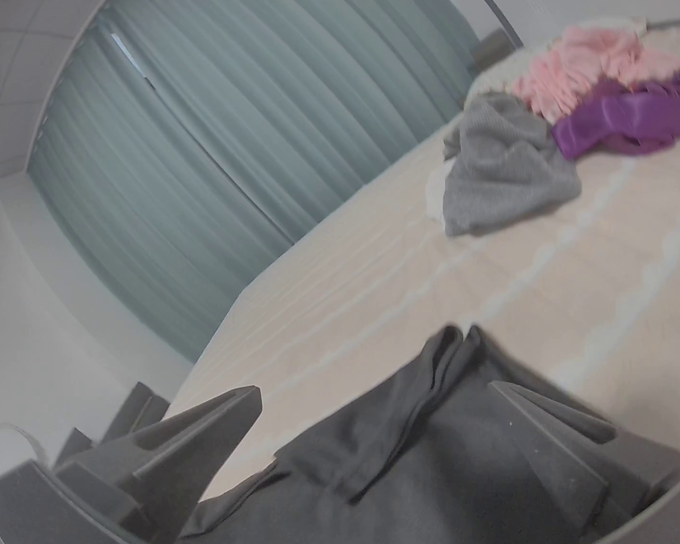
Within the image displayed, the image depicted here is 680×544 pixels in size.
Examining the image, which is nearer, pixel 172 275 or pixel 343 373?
pixel 343 373

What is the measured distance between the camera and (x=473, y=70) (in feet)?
3.50

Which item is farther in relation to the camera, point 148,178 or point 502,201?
point 148,178

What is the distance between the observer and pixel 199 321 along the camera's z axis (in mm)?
1919

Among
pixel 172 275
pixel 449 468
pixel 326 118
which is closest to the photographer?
pixel 449 468

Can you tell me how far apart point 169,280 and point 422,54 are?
232.0 cm

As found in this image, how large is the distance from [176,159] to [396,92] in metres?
1.39

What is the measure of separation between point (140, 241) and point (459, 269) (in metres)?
2.17

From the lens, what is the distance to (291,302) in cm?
52.4

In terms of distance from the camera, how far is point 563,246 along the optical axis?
139mm

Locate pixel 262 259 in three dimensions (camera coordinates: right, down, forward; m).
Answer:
(-0.517, -0.081, 1.635)

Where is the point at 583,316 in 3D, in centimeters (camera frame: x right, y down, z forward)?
(13.7, 2.7, 10.0)

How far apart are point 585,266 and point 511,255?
0.209 feet

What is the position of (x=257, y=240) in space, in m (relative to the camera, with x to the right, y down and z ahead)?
(-0.536, -0.204, 1.574)

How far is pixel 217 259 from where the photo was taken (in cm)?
165.3

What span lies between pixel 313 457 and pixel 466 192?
0.927ft

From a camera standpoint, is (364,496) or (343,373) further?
(343,373)

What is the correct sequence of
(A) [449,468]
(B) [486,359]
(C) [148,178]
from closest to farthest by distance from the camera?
(A) [449,468]
(B) [486,359]
(C) [148,178]

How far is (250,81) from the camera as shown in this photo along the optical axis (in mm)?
1153

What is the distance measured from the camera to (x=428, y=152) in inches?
28.74

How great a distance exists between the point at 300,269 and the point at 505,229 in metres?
0.57

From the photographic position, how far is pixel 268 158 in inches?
53.19

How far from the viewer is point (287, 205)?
4.827ft
